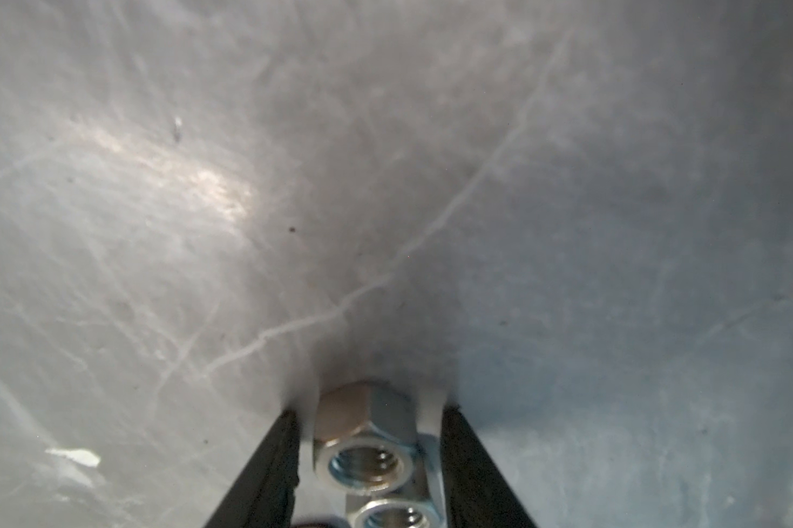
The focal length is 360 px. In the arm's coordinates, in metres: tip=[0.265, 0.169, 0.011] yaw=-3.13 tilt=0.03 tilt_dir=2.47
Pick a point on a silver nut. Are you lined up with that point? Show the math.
Silver nut: pixel (365, 427)
Where the gripper would land: (373, 432)
Offset right in the image ≈ -0.002 m
Offset up in the image ≈ 0.015 m
Image right, in the arm's axes = (cos(yaw), sin(yaw)) = (cos(-3.13), sin(-3.13)) = (-1.000, -0.012)
Image up, in the arm's axes = (-sin(yaw), cos(yaw)) = (0.012, -1.000)
Move = offset right × image right + offset up × image up = -0.002 × (-1.000, -0.012) + 0.015 × (0.012, -1.000) = (0.002, -0.015) m
Target = tip + move = (0.265, 0.169) + (0.002, -0.015) = (0.267, 0.154) m
Length of the move = √(0.002² + (-0.015)²) = 0.015 m
Lined up (within 0.02 m)? 0.015 < 0.02, so yes
